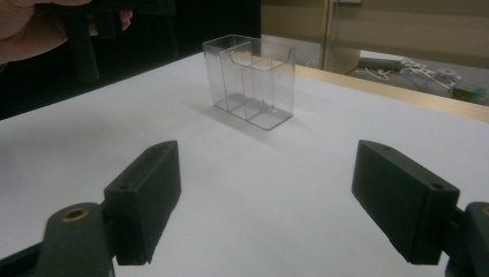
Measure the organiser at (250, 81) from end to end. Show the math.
True size ≈ 12.8 cm
Endpoints: (249, 37), (249, 122)
Size in the image = 122 - 37 = 85 px
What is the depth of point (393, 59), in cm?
215.2
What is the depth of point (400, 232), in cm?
7.6
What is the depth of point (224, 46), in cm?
38.9
